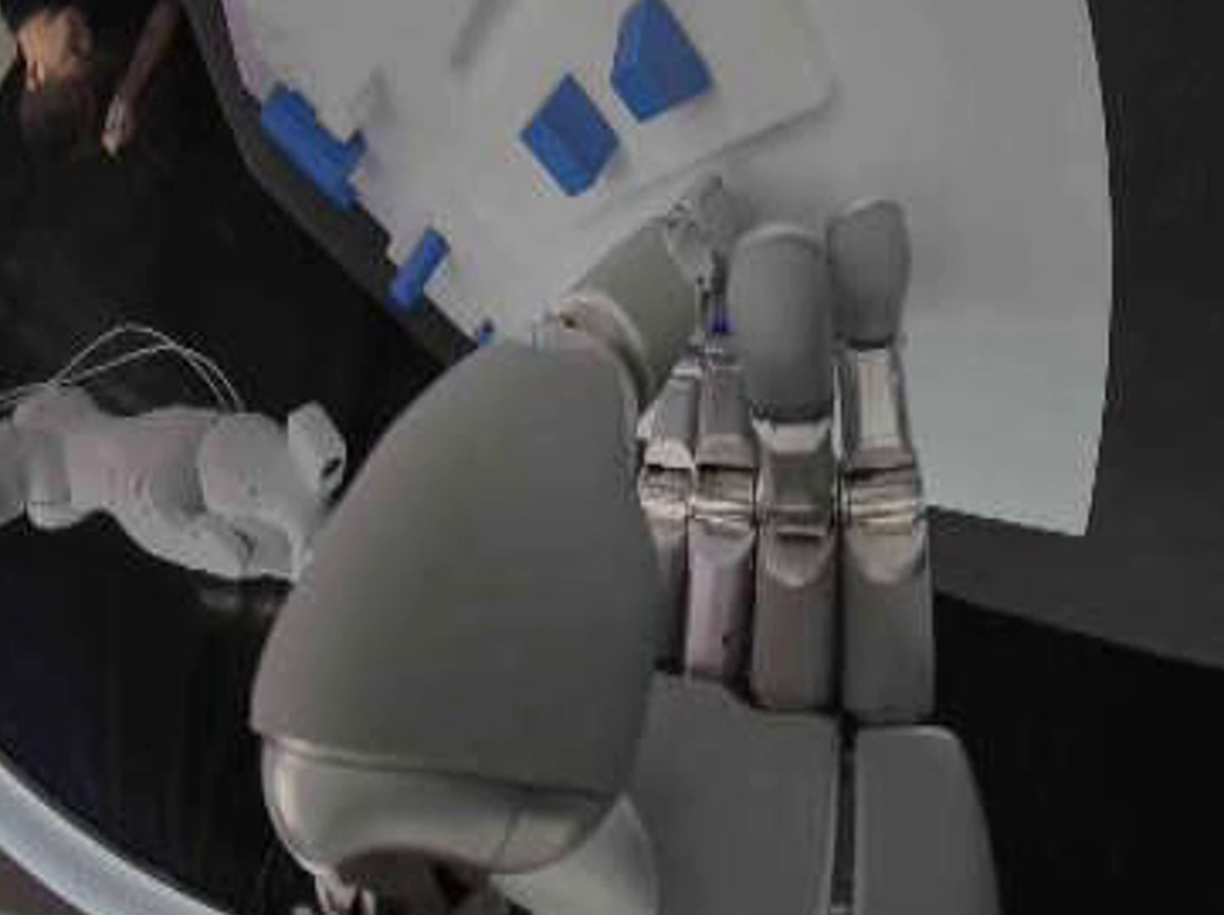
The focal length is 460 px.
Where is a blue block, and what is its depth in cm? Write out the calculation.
Location: (656, 62)
Endpoints: (624, 22), (679, 103)
Span in the image = sqrt((679 - 624)^2 + (103 - 22)^2) = 98 px
Real span ≈ 1.8 cm
Distance = focal length * real span / span in the image = 460 * 1.8 / 98 = 8.4 cm
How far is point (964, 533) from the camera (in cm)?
18.9
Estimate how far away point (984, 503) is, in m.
0.152
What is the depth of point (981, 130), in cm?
6.7
